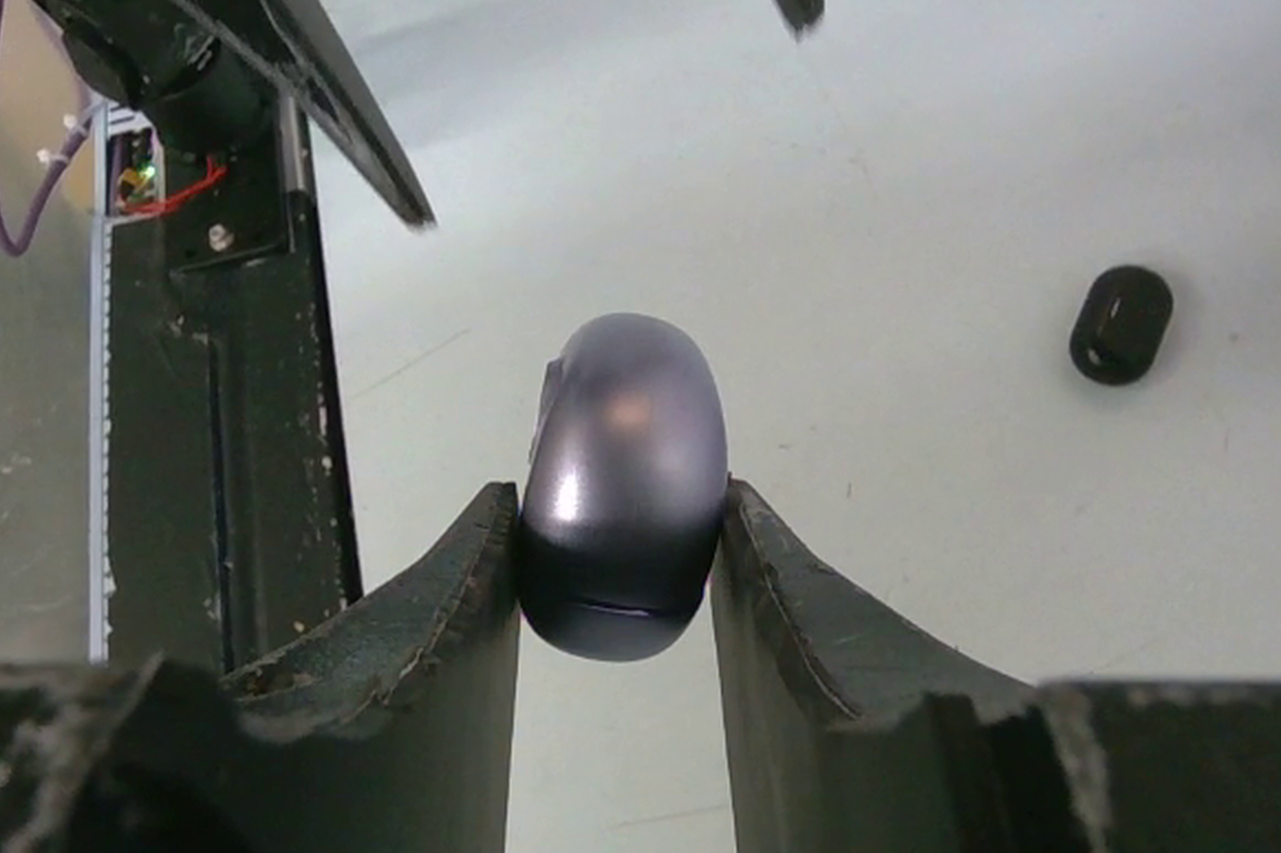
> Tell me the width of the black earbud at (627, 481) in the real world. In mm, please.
26 mm
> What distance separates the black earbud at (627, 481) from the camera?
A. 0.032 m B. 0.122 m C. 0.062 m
B. 0.122 m
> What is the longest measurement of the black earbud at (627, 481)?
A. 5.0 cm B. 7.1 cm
A. 5.0 cm
